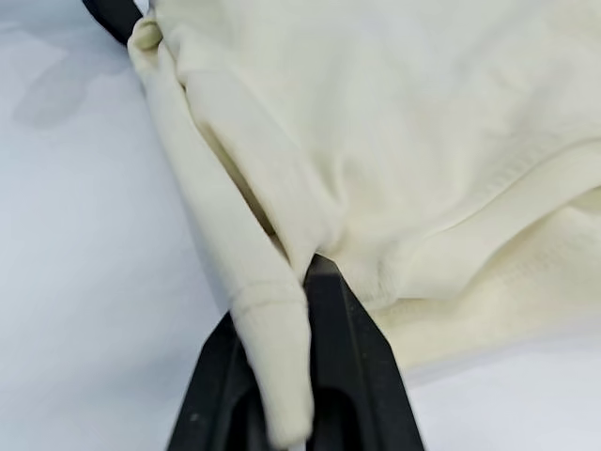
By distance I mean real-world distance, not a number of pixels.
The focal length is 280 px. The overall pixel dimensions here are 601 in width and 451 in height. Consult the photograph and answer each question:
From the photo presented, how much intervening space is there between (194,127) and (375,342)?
0.087 metres

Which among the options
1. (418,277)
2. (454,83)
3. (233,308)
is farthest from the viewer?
(454,83)

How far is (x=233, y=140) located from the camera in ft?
0.303

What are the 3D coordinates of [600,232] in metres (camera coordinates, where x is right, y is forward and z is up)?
(0.095, 0.089, 0.003)

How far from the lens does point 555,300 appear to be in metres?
0.093

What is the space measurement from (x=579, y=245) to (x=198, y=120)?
0.432 ft

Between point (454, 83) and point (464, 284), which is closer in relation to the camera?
point (464, 284)

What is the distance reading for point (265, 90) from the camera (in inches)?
4.70

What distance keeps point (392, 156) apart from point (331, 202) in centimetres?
3.3

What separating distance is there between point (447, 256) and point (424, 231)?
0.011 metres

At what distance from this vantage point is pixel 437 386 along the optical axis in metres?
0.092

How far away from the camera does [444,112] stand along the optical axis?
116 millimetres

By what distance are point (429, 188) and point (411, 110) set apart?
3.7cm

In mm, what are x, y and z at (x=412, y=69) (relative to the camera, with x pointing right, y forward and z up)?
(49, 125, 76)

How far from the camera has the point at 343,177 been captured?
3.94 inches

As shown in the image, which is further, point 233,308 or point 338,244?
point 338,244

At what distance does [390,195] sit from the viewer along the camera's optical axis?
10.0 cm

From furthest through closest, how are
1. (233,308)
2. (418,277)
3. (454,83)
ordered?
(454,83), (418,277), (233,308)

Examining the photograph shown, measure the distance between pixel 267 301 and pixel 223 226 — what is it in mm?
25

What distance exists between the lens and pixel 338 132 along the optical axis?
0.354ft

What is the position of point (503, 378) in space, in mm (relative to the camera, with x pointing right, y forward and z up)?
(67, 93, -45)

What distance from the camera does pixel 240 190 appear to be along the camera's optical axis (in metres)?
0.087
